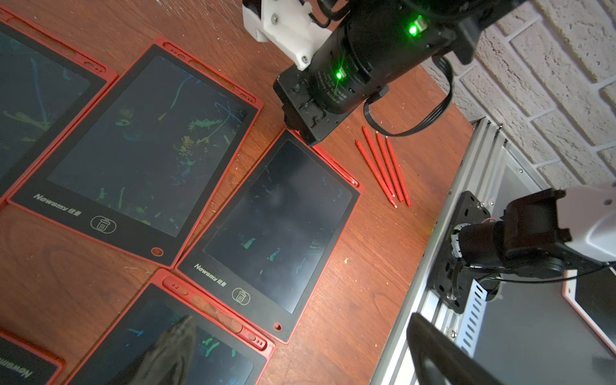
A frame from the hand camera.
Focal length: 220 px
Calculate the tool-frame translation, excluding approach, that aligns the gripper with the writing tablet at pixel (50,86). Left 25.2 cm, then up 8.4 cm.
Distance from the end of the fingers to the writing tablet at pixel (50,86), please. 31.9 cm.
